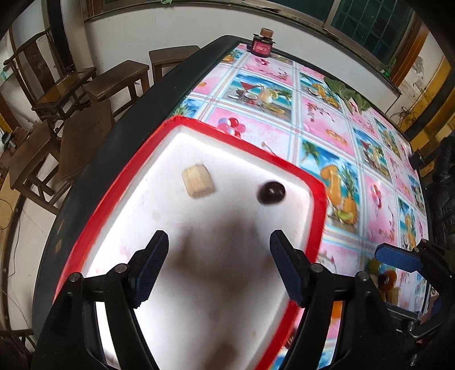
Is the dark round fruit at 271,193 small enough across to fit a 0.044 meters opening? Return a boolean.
True
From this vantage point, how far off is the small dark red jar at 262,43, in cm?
34.7 centimeters.
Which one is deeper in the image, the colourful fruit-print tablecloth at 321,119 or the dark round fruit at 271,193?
The colourful fruit-print tablecloth.
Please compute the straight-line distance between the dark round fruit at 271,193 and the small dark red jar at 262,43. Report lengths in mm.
438 millimeters.
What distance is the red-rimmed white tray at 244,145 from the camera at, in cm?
19.3 centimeters.
